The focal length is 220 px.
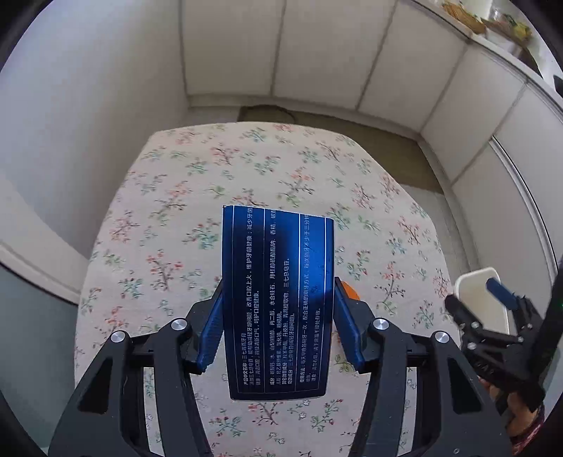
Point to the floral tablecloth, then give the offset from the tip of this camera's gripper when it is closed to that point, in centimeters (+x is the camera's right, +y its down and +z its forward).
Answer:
(246, 168), offset (-5.8, -13.5, 21.6)

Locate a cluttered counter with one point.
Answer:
[493,25]

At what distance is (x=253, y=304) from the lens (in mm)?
100

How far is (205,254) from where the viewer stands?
0.904ft

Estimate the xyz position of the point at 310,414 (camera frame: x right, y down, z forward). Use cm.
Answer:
(3.5, 22.2, 18.9)

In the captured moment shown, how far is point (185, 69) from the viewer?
67.5 centimetres

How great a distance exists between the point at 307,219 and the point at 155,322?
0.771ft

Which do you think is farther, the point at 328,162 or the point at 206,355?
the point at 328,162

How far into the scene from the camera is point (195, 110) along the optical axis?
2.903 ft

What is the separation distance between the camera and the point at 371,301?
0.271 metres

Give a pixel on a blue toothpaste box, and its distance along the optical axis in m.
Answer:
(277, 299), 0.102 m

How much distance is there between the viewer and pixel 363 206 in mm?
352

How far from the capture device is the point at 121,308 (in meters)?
0.216

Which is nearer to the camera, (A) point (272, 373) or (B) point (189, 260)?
(A) point (272, 373)

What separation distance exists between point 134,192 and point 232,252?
316 millimetres

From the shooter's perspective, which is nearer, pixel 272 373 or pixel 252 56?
pixel 272 373

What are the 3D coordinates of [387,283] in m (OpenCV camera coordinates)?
(0.157, 0.079, 0.288)

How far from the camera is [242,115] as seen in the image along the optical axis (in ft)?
2.859

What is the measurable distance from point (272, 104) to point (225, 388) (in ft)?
3.394

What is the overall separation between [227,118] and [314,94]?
0.403 meters
